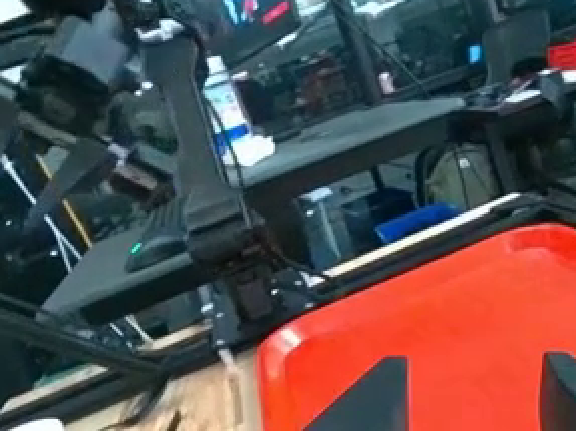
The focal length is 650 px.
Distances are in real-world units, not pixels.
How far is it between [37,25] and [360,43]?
148.6 cm

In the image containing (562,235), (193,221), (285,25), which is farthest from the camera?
(285,25)

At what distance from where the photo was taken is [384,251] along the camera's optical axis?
0.881 meters

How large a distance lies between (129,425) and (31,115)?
33.0 centimetres

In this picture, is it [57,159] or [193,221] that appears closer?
[57,159]

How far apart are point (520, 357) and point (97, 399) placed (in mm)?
492

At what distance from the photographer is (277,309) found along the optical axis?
0.770 meters

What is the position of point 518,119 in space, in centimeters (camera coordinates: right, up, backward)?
(105.3, 44.3, -287.0)

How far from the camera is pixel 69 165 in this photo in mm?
507

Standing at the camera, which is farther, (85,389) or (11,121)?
(85,389)

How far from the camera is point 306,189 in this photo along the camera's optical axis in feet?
4.133

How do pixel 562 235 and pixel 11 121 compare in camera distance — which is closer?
pixel 11 121

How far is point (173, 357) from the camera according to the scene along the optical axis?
768 millimetres

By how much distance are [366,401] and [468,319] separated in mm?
537

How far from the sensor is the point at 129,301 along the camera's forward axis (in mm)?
1126

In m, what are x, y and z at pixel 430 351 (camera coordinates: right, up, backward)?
(0.126, -0.121, -0.557)

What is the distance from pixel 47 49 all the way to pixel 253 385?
1.151 ft

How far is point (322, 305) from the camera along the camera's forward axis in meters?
0.759

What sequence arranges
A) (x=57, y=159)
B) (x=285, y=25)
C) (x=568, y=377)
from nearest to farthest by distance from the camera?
(x=568, y=377) < (x=57, y=159) < (x=285, y=25)

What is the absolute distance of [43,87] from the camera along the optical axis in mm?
506

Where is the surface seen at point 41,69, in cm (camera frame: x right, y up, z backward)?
(-16.3, 9.8, -49.0)

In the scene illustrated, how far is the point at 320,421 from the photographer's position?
7.6cm
